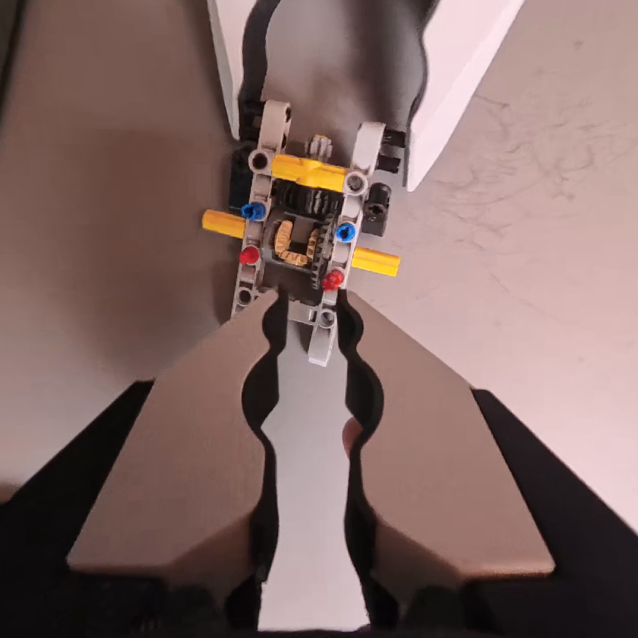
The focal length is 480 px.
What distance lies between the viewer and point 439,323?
0.598ft

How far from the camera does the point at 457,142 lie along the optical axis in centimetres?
18.1

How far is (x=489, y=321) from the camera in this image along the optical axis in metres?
0.180

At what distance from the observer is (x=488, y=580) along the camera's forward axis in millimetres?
61

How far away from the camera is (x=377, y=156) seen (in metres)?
0.159

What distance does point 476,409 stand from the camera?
0.291 ft

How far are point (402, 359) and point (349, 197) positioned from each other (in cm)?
7.8

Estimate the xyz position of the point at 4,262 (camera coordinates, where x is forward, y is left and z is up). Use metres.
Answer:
(0.204, 0.134, 0.024)

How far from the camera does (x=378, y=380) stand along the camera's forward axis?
97 mm

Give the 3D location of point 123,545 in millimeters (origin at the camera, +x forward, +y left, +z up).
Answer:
(64, 27, -31)

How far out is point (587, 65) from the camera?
0.175 metres

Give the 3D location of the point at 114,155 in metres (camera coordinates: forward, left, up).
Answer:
(0.198, 0.084, 0.066)

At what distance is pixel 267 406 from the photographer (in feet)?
0.345
